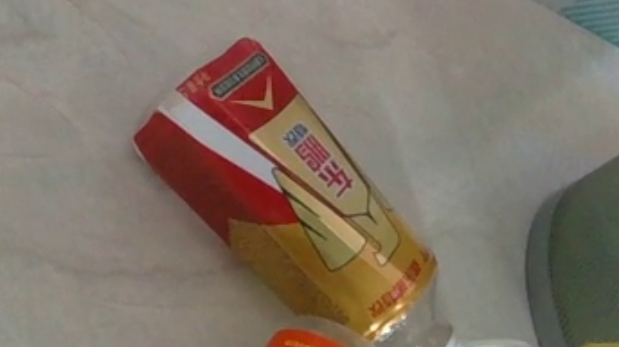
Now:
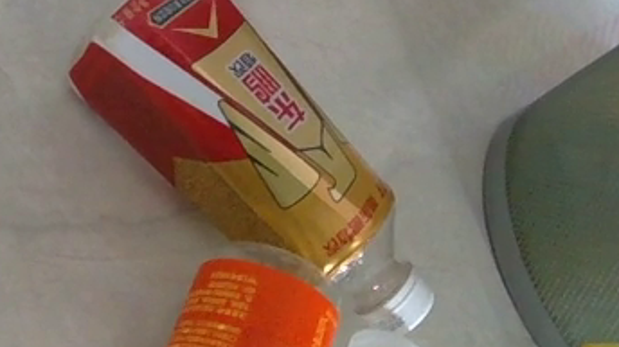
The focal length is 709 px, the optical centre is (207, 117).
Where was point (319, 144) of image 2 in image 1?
[365, 211]
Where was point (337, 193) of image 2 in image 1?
[382, 257]
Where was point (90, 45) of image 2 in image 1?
[155, 114]
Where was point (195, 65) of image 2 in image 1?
[251, 135]
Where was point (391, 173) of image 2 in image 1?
[434, 240]
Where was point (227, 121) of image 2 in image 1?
[280, 187]
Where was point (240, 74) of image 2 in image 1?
[292, 144]
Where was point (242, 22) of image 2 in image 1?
[295, 95]
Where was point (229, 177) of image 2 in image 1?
[280, 239]
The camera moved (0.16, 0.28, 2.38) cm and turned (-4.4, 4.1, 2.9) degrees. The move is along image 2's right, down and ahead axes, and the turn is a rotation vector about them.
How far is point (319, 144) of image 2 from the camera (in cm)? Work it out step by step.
Same point in image 1: (365, 211)
Lens distortion: small
With the camera's turn undone = (365, 211) rotated by (4.4, -4.1, -2.9) degrees = (315, 149)
Disparity in y = 149 - 144 = 5 px, too small to triangulate
Estimated depth ≈ 28.6 cm
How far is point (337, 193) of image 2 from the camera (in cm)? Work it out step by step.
Same point in image 1: (382, 257)
Lens distortion: small
With the camera's turn undone = (382, 257) rotated by (4.4, -4.1, -2.9) degrees = (333, 192)
Disparity in x = 333 - 337 = -4 px, too small to triangulate
Estimated depth ≈ 28.1 cm
